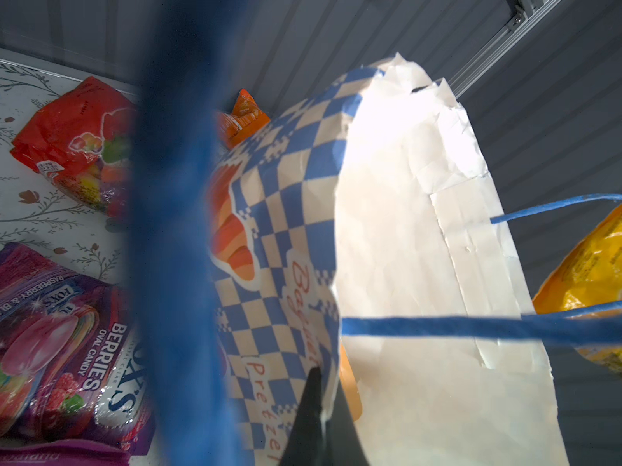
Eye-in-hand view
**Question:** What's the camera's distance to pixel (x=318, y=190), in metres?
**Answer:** Somewhere near 0.081 m.

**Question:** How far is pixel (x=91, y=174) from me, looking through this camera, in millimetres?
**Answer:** Somewhere near 301 mm.

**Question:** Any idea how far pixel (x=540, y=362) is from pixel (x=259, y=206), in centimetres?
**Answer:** ~27.3 cm

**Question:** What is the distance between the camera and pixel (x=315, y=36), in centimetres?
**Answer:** 47.5 cm, roughly.

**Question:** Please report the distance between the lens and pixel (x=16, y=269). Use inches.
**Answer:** Estimated at 9.6 in.

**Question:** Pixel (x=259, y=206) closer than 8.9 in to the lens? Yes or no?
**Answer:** Yes.

